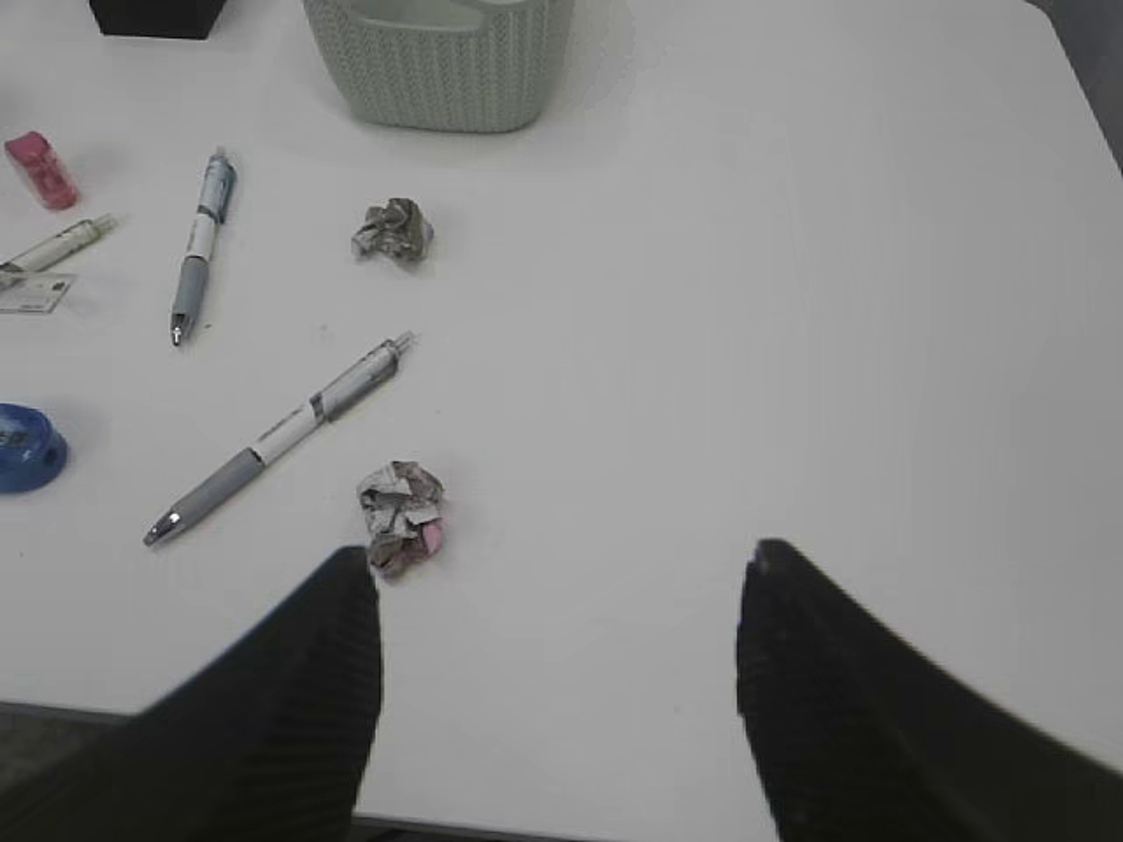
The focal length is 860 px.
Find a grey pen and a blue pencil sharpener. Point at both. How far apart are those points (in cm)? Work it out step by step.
Grey pen: pixel (220, 176), depth ≈ 48.9 cm
Blue pencil sharpener: pixel (32, 448), depth ≈ 37.0 cm
Offset in the image plane ≈ 14.9 cm
Depth offset = 48.9 - 37.0 = 11.9 cm
Straight-line distance = √(offset in the image plane² + depth offset²) = √(14.9² + 11.9²) = 19.1 cm
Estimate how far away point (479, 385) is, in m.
0.417
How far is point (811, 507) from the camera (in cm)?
38.1
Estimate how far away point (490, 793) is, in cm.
31.0
